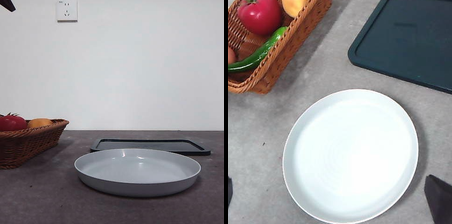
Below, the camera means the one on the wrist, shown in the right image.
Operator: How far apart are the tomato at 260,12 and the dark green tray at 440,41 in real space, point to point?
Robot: approx. 312 millimetres
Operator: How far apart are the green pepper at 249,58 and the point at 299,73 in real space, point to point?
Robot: approx. 93 millimetres
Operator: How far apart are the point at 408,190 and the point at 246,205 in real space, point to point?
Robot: approx. 232 millimetres
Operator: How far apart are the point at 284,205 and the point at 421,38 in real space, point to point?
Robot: approx. 316 millimetres
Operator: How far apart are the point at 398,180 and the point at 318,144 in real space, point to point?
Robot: approx. 124 millimetres
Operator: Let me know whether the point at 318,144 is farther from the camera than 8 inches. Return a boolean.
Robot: true
